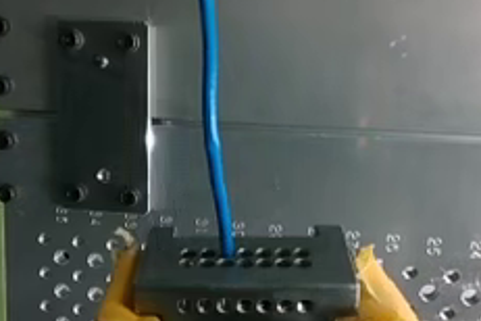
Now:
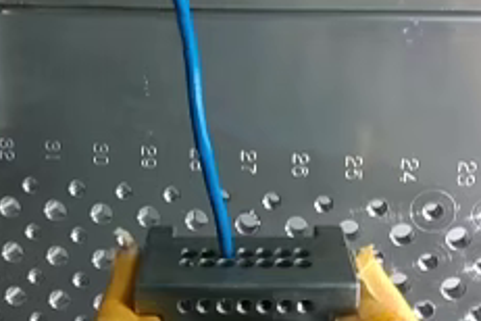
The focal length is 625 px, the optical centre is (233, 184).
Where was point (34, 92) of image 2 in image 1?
[191, 183]
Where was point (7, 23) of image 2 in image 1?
[172, 133]
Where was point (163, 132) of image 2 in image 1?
[287, 215]
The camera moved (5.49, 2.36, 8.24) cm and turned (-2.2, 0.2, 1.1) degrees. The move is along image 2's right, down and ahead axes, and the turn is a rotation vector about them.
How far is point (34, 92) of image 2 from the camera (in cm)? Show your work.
In image 1: (191, 183)
Lens distortion: small
Corrected for the turn = (191, 183) rotated by (2.2, -0.2, -1.1) degrees = (189, 160)
Disparity in x = 189 - 34 = 155 px
Pixels from centre = 189 - 233 = -44 px
Depth = (focal length * move right - pixels from centre * move ahead) / disparity = (625 * 5.49 - (-44) * 8.24) / 155 = (3431.25 - (-362.56)) / 155 = 3793.81 / 155 = 24.5 cm
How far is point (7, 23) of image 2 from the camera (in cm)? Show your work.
In image 1: (172, 133)
Lens distortion: small
Corrected for the turn = (172, 133) rotated by (2.2, -0.2, -1.1) degrees = (168, 110)
Disparity in x = 168 - 7 = 161 px
Pixels from centre = 168 - 233 = -65 px
Depth = (focal length * move right - pixels from centre * move ahead) / disparity = (625 * 5.49 - (-65) * 8.24) / 161 = (3431.25 - (-535.6)) / 161 = 3966.85 / 161 = 24.6 cm
